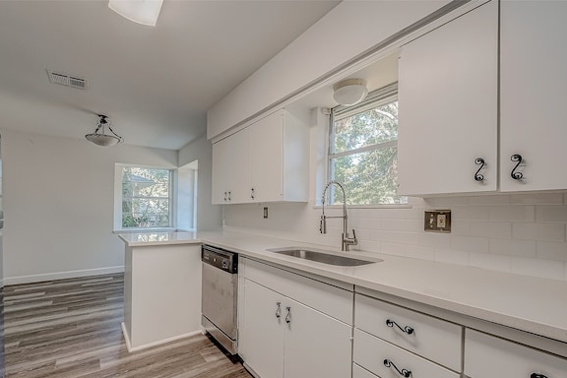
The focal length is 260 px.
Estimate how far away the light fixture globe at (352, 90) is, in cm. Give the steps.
Edge pixels: (332, 92), (368, 92)
True size ~ 23.0 cm
Size in the image = 368 - 332 = 36 px
Depth = focal length * true size / size in the image = 260 * 23.0 / 36 = 166.1 cm
